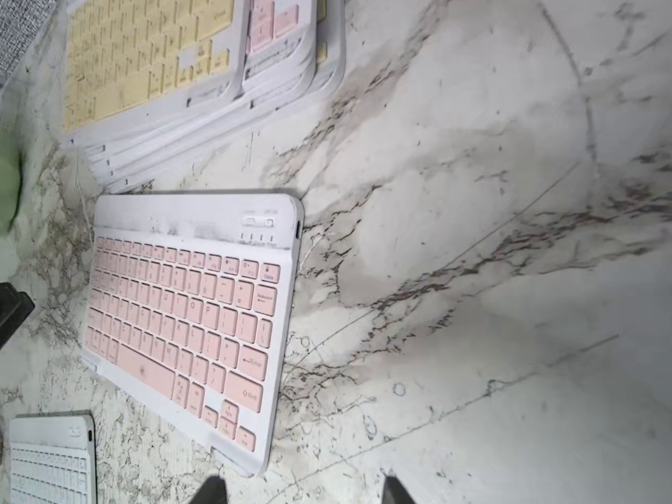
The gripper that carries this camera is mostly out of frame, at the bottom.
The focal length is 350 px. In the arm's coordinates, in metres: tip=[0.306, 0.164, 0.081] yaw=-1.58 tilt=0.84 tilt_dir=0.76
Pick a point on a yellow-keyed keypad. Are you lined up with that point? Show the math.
Yellow-keyed keypad: pixel (128, 31)
Going straight down, the gripper lands at: (406, 443)
Gap right in the picture ≈ -0.187 m
Gap up in the picture ≈ 0.247 m
Picture right, in the arm's axes = (cos(yaw), sin(yaw)) = (cos(-1.58), sin(-1.58)) = (-0.009, -1.000)
Picture up, in the arm's axes = (-sin(yaw), cos(yaw)) = (1.000, -0.009)
Move = gap right × picture right + gap up × picture up = -0.187 × (-0.009, -1.000) + 0.247 × (1.000, -0.009) = (0.249, 0.185) m
Target = tip + move = (0.306, 0.164) + (0.249, 0.185) = (0.555, 0.349) m
Distance to move = √(0.249² + 0.185²) = 0.310 m
Lined up (within 0.02 m)? 0.310 ≥ 0.02, so no
